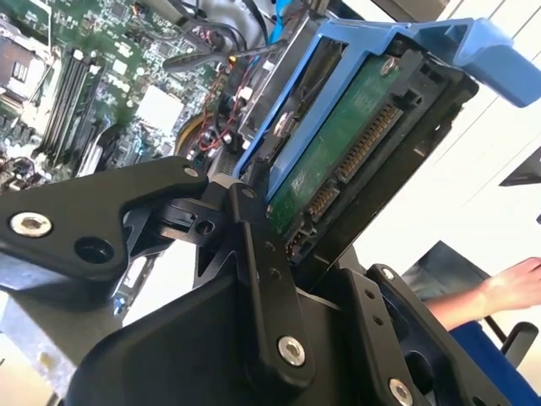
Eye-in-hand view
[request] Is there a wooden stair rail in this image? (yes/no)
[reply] No.
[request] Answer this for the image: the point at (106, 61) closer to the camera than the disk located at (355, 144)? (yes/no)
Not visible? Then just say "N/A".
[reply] No.
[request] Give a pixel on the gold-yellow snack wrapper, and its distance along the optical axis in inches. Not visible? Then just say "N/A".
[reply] N/A
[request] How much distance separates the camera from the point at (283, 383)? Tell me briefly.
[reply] Its depth is about 2.4 inches.
